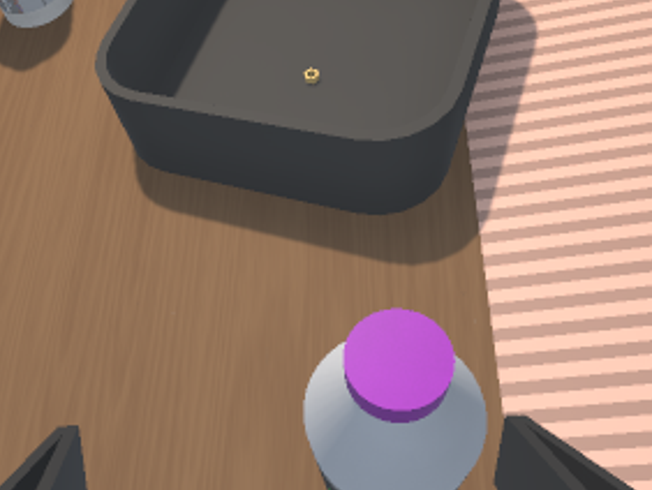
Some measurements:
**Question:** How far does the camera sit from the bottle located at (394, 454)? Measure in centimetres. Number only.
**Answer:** 19

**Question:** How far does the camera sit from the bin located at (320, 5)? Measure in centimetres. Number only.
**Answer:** 51

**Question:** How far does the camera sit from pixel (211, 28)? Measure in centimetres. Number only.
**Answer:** 51

